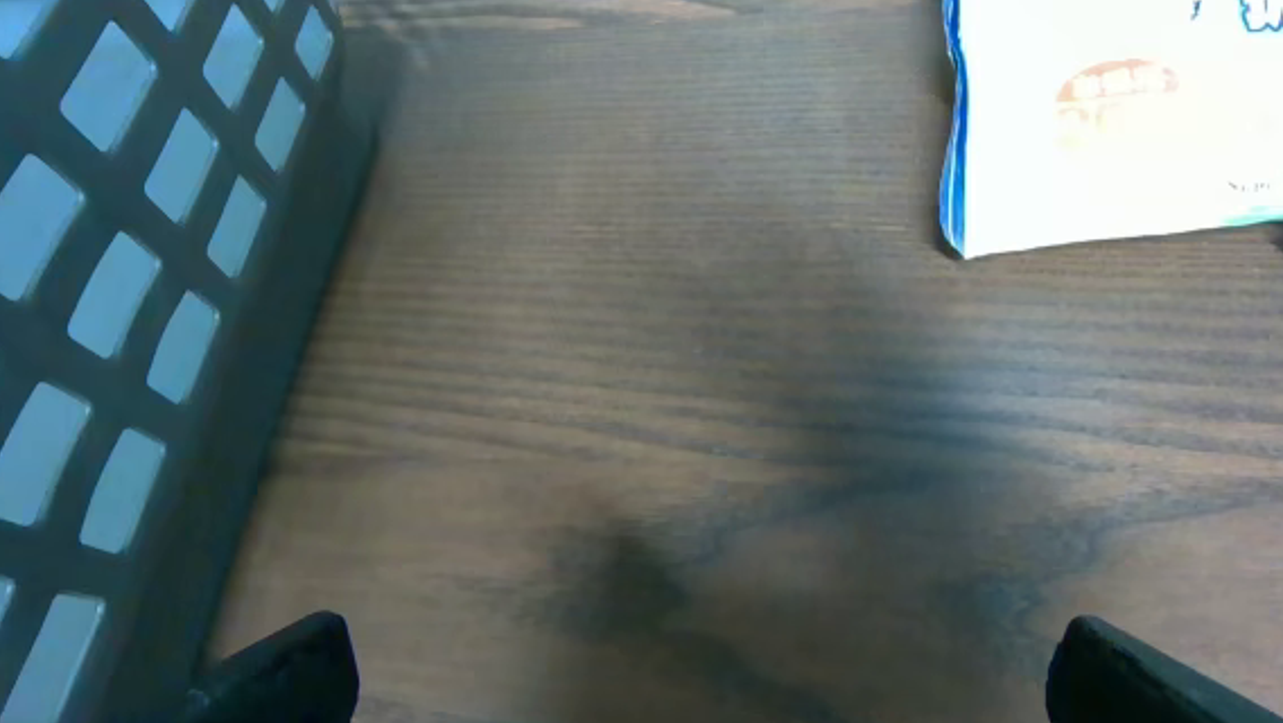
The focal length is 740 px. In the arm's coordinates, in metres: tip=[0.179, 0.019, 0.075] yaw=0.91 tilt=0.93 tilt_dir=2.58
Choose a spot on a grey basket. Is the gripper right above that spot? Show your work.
Grey basket: at (172, 147)
Where the gripper would land: (740, 705)
Offset right in the picture ≈ -0.119 m
Offset up in the picture ≈ 0.109 m
Picture right, in the arm's axes = (cos(yaw), sin(yaw)) = (cos(0.91), sin(0.91)) = (0.614, 0.790)
Picture up, in the arm's axes = (-sin(yaw), cos(yaw)) = (-0.790, 0.614)
Move = offset right * picture right + offset up * picture up = -0.119 * (0.614, 0.790) + 0.109 * (-0.790, 0.614) = (-0.159, -0.027) m
Goal = tip + move = (0.179, 0.019) + (-0.159, -0.027) = (0.020, -0.008) m
Length of the move = sqrt((-0.159)^2 + (-0.027)^2) = 0.161 m
Lined up (within 0.02 m)? 0.161 >= 0.02, so no
